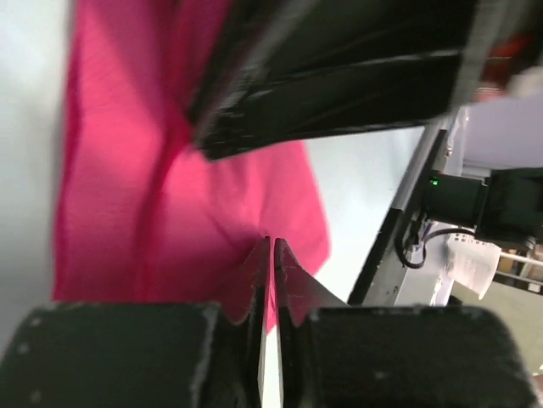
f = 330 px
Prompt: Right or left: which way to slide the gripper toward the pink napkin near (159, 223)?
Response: left

